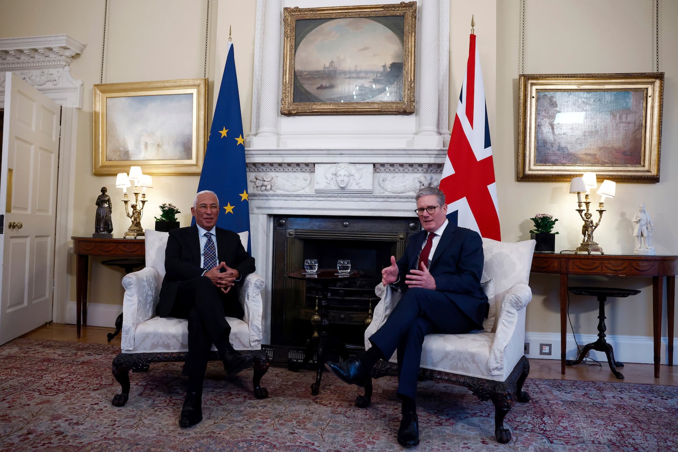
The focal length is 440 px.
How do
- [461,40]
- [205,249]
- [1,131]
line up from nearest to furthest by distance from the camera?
[205,249] < [461,40] < [1,131]

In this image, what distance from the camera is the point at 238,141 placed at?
395cm

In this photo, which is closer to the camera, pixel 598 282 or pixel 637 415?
pixel 637 415

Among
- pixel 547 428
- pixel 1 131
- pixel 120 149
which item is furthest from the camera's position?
pixel 1 131

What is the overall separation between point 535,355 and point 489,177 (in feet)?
5.63

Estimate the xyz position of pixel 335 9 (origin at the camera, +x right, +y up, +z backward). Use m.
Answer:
(-0.03, 2.04, -4.16)

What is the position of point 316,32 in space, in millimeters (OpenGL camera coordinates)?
(-214, 1832, -4184)

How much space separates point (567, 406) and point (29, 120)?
516 centimetres

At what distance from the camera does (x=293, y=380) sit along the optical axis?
10.4ft

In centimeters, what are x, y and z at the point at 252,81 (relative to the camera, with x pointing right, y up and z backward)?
(-82, 137, -421)

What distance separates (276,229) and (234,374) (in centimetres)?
179

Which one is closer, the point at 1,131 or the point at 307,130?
the point at 307,130

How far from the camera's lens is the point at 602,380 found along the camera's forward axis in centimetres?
335

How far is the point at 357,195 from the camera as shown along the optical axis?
3973mm

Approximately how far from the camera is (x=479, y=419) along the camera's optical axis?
253 cm

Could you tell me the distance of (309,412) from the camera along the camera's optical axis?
259cm

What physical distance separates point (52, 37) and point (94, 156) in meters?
1.31

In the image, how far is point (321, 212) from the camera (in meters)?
4.03

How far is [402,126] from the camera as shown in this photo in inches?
157

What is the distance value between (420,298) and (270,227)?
207cm

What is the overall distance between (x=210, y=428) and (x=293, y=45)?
11.0 ft

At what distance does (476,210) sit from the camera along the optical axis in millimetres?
3600

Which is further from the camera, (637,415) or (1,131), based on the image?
(1,131)
